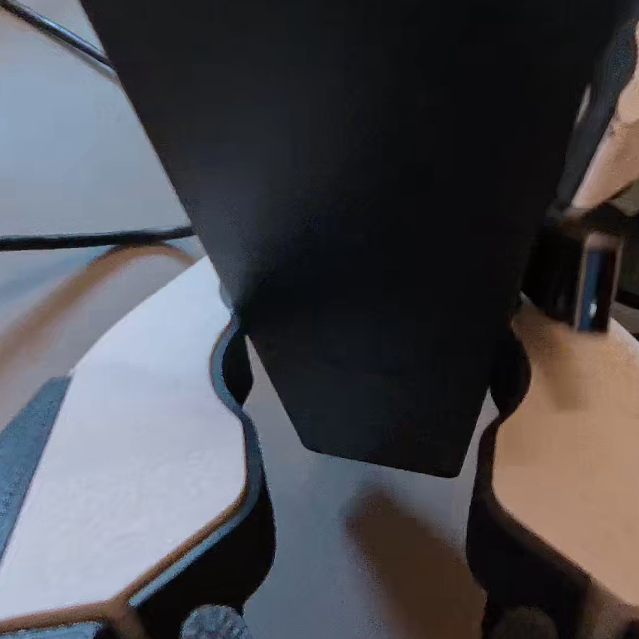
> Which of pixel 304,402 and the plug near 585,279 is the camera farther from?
pixel 304,402
